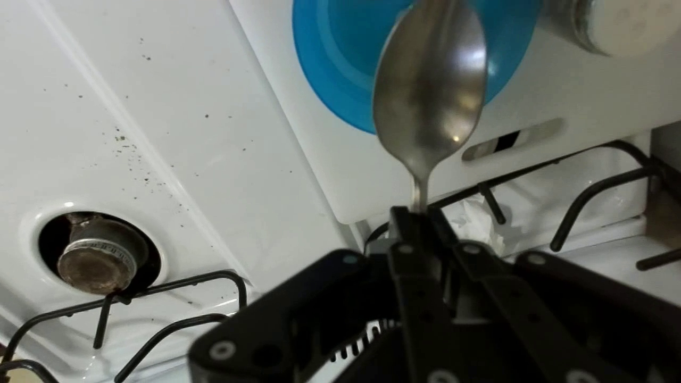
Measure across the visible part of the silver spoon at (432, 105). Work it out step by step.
True size: about 4.3 cm
Opposite edges: (373, 95), (480, 113)
Size in the image = sqrt((480 - 373)^2 + (113 - 95)^2) = 109 px
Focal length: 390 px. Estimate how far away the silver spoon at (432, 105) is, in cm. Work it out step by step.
Distance = focal length * true size / size in the image = 390 * 4.3 / 109 = 15.4 cm
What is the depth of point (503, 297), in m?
0.096
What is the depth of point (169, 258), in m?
0.365
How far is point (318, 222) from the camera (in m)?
0.323
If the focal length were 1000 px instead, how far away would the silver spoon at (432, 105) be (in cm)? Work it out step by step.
Distance = focal length * true size / size in the image = 1000 * 4.3 / 109 = 39.4 cm
